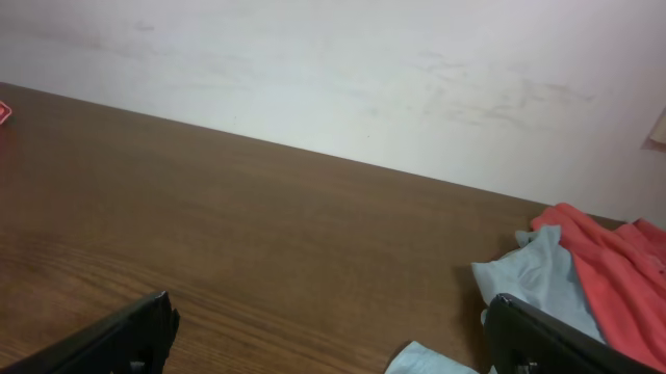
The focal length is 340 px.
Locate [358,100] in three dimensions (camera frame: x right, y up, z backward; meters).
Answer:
(0.050, 0.150, -0.588)

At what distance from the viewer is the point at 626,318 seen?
319 mm

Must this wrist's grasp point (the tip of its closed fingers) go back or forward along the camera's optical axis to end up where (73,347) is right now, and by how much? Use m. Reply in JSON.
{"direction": "back", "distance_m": 0.034}

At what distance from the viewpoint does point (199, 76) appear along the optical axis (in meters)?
0.640

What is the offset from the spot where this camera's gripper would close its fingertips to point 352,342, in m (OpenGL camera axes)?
(0.019, -0.100, -0.195)

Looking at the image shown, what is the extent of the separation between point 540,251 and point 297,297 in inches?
11.04

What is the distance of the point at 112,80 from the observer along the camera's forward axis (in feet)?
2.267

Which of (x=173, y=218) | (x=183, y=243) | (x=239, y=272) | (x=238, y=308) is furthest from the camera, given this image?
(x=173, y=218)

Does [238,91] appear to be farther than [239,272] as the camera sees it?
Yes

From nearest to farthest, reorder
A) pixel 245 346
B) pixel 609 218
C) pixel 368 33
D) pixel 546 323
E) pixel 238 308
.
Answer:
1. pixel 546 323
2. pixel 245 346
3. pixel 238 308
4. pixel 368 33
5. pixel 609 218

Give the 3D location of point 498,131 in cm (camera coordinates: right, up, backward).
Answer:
(27.9, 9.1, -55.5)

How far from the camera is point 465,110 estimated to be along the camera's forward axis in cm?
55.4

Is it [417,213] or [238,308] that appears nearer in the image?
[238,308]

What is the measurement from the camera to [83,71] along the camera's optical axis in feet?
2.289

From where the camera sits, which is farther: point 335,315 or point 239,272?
point 239,272

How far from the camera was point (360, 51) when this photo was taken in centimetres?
55.1

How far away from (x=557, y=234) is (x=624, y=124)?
0.256m

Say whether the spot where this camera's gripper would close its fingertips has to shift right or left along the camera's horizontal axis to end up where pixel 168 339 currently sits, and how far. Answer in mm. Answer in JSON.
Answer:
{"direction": "left", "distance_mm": 44}

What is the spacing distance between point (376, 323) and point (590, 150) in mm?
473

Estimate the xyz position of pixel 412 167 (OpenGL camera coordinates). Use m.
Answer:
(0.151, 0.034, -0.619)

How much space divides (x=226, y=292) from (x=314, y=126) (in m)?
0.383

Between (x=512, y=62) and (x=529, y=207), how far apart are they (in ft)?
0.772

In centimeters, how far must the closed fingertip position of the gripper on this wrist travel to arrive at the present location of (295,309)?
23.3

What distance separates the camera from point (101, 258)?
13.23 inches

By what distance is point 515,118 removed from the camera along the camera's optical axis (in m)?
0.540

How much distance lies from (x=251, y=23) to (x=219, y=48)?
7.9 cm

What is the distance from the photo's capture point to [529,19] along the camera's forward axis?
1.568 feet
